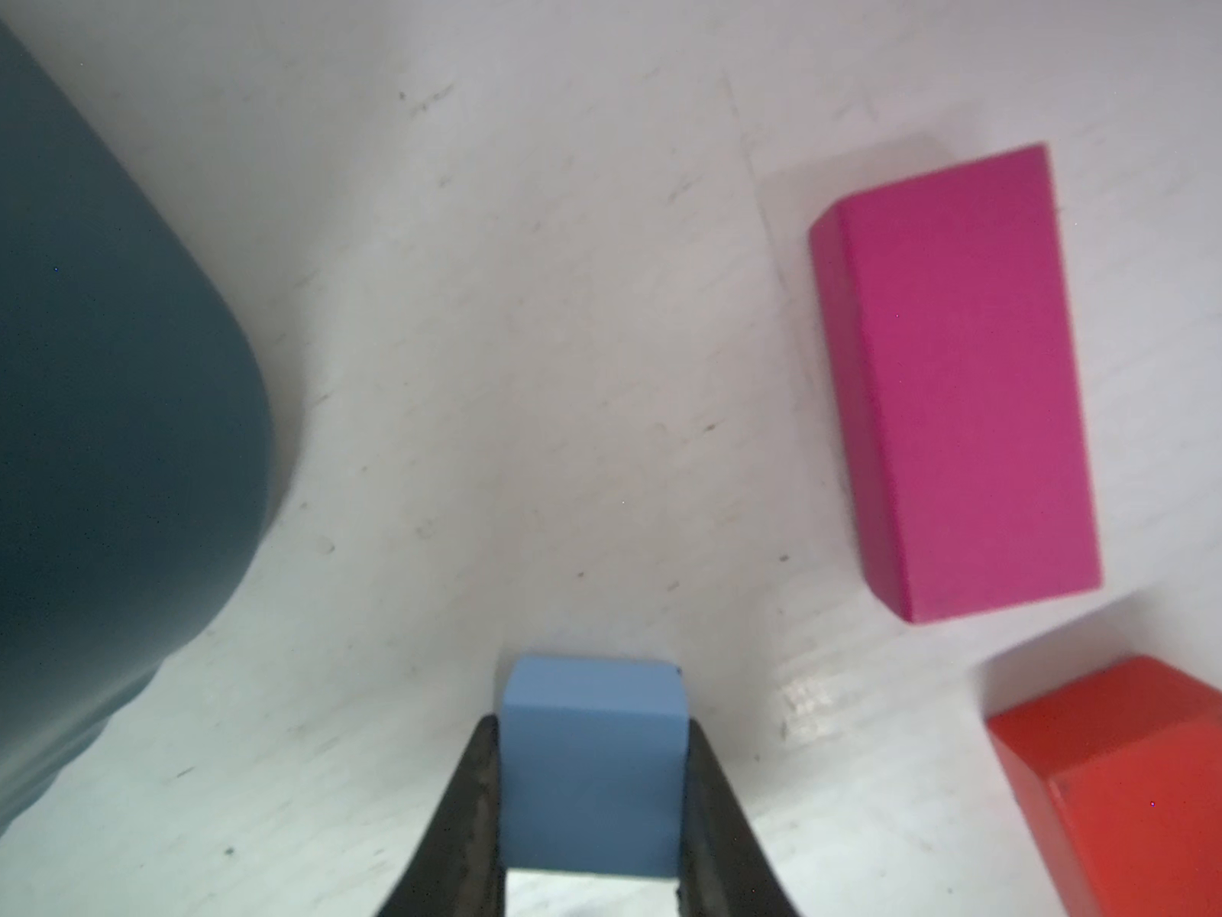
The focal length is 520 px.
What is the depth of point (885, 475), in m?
0.077
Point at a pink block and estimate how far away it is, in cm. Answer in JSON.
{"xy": [937, 253], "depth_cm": 7.2}
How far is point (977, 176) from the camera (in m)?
0.070
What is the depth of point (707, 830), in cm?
6.9
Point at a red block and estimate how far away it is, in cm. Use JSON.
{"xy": [1130, 766], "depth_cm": 7.8}
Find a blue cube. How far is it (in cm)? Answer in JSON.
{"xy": [596, 717], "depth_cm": 8.1}
